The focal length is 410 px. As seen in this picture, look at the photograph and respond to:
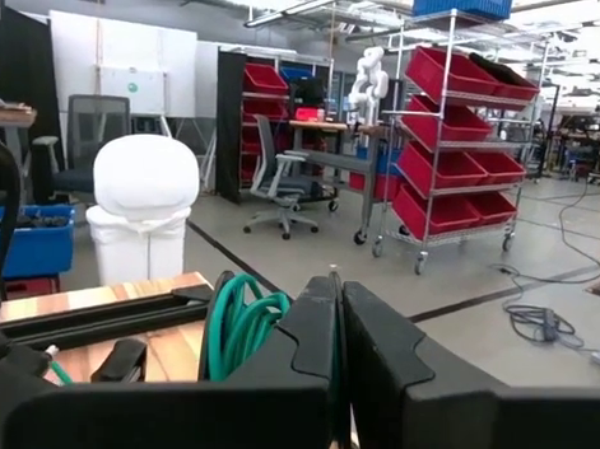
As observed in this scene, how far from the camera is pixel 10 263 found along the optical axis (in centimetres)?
169.0

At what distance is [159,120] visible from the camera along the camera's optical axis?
459.0cm

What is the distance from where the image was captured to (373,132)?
3276 millimetres

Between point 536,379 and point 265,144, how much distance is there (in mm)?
2580

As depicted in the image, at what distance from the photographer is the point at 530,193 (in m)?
5.605

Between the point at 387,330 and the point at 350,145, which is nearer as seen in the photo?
the point at 387,330

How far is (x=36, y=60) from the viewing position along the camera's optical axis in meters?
3.375

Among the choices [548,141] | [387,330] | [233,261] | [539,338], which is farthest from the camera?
[548,141]

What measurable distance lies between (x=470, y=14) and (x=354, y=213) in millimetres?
2213

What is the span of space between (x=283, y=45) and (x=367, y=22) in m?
1.177

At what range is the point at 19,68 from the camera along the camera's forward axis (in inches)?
129.89

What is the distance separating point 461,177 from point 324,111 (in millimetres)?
1625

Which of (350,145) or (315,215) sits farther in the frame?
(315,215)

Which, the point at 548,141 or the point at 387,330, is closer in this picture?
the point at 387,330

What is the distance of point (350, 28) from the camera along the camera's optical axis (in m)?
5.674

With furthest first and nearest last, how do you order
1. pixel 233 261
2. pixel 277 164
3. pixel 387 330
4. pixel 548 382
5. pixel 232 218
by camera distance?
pixel 232 218, pixel 277 164, pixel 233 261, pixel 548 382, pixel 387 330

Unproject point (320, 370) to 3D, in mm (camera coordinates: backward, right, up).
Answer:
(-60, 3, -22)

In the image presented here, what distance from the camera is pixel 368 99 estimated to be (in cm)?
323.3

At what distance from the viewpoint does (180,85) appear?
4662 millimetres

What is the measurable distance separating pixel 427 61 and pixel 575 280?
1.900 meters

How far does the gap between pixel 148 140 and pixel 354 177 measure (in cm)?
231.6

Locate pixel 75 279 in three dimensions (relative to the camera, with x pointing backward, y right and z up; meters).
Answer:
(-2.326, -1.278, -0.313)

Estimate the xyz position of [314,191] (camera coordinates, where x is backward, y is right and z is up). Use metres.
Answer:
(-3.884, 0.132, 0.311)
